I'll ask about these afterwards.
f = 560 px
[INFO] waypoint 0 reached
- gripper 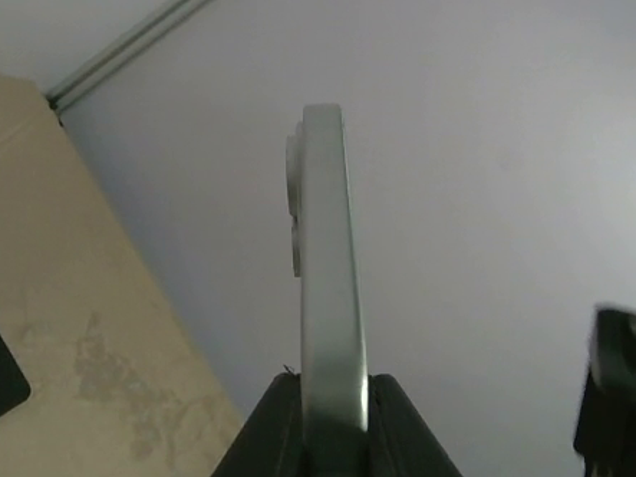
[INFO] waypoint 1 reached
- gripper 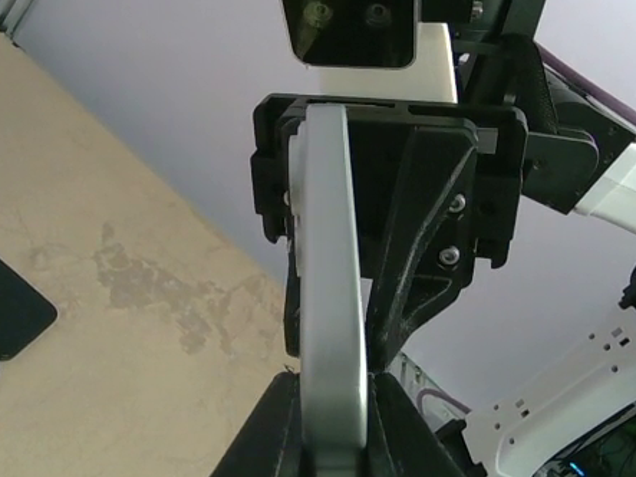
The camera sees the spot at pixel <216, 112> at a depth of 785 mm.
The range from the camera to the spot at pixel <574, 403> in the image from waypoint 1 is 469 mm.
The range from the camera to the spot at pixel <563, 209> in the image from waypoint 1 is 310 mm.
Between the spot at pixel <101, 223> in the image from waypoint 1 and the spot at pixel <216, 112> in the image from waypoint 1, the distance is 254 mm.
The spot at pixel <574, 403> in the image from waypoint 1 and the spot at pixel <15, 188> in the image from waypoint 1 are 554 mm apart.
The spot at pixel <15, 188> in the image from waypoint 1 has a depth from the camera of 557 mm.
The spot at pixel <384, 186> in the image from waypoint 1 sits 193 mm from the camera.
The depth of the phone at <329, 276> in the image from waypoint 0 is 79 mm.
